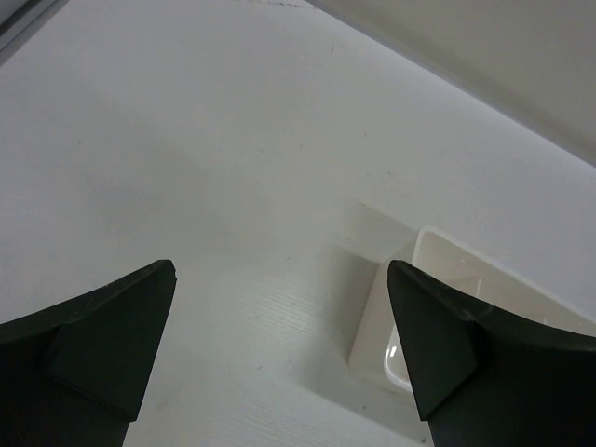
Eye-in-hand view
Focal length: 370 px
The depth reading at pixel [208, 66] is 42.8 cm.
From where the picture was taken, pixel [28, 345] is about 6.9 cm away.
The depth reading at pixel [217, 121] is 40.7 cm.
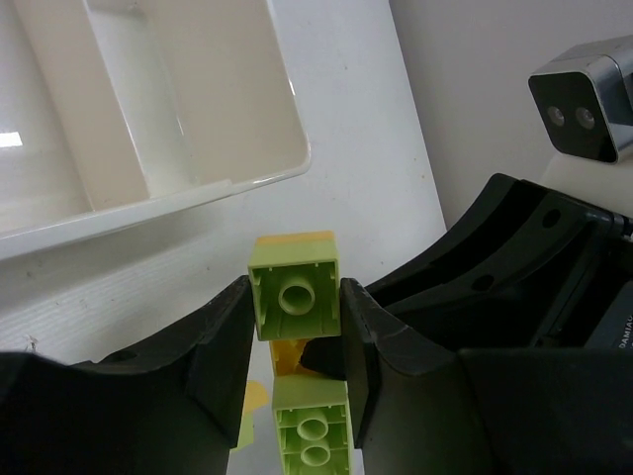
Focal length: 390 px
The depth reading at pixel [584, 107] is 15.0 cm.
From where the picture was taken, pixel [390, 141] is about 50.0 cm away.
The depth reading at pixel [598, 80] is 13.8 cm.
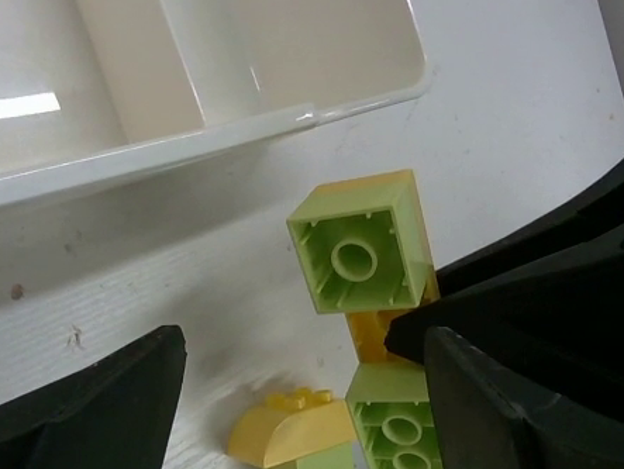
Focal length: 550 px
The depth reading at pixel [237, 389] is 25.1 cm.
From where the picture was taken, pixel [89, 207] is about 22.5 cm away.
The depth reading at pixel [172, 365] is 13.9 cm.
